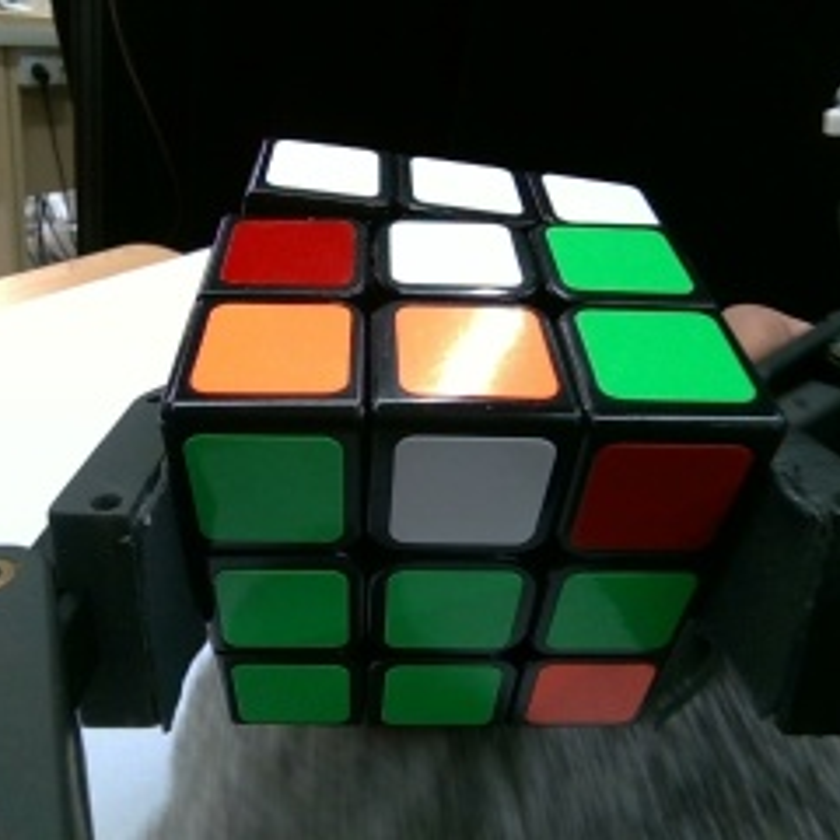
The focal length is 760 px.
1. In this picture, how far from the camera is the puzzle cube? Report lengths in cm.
around 8.0 centimeters
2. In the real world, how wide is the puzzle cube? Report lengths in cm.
around 6.3 centimeters
